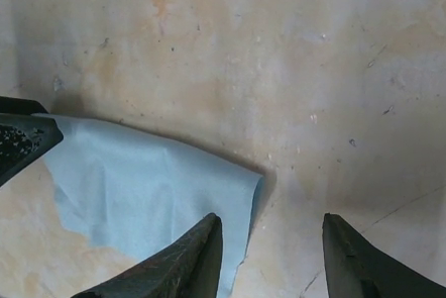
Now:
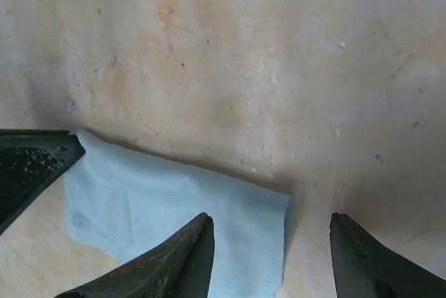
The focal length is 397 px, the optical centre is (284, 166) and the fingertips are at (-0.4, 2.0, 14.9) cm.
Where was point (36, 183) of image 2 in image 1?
[6, 166]
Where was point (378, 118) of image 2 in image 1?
[353, 106]
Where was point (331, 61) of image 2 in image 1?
[312, 51]
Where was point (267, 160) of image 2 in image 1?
[248, 142]
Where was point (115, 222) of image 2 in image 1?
[93, 202]
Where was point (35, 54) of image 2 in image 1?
[26, 33]
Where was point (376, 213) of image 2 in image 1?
[349, 196]
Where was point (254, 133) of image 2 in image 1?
[237, 117]
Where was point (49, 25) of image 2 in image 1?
[43, 5]
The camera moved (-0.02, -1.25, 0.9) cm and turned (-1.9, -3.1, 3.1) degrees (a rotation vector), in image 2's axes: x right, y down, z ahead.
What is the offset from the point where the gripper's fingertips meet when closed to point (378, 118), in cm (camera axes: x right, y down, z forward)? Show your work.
Same point in image 1: (353, 106)
Lens distortion: small
Corrected for the turn = (353, 106) rotated by (1.9, 3.1, -3.1) degrees = (372, 87)
Disparity in y = 87 - 118 = -31 px
Pixels from centre = 87 - 166 = -79 px
Depth = (focal length * move down - pixels from centre * move ahead) / disparity = (397 * (-1.25) - (-79) * 0.9) / (-31) = (-496.25 - (-71.1)) / (-31) = -425.15 / (-31) = 13.7 cm
Right of the camera = (x - centre x) * depth / focal length = (378 - 284) * 13.7 / 397 = 3.2 cm
Down from the camera = (y - centre y) * depth / focal length = (118 - 166) * 13.7 / 397 = -1.7 cm
Offset = (right, down, depth) - fingertips = (3.2, -1.7, 13.7) - (-0.4, 2.0, 14.9) = (3.6, -3.7, -1.2) cm
Between the fingers? no
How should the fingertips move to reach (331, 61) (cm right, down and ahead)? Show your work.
Same point in image 1: (312, 51)
Lens distortion: small
Corrected for the turn = (312, 51) rotated by (1.9, 3.1, -3.1) degrees = (327, 34)
Disparity in y = 34 - 61 = -27 px
Pixels from centre = 34 - 166 = -132 px
Depth = (focal length * move down - pixels from centre * move ahead) / disparity = (397 * (-1.25) - (-132) * 0.9) / (-27) = (-496.25 - (-118.8)) / (-27) = -377.45 / (-27) = 14.0 cm
Right of the camera = (x - centre x) * depth / focal length = (331 - 284) * 14.0 / 397 = 1.7 cm
Down from the camera = (y - centre y) * depth / focal length = (61 - 166) * 14.0 / 397 = -3.7 cm
Offset = (right, down, depth) - fingertips = (1.7, -3.7, 14.0) - (-0.4, 2.0, 14.9) = (2.1, -5.7, -0.9) cm
Between the fingers? no
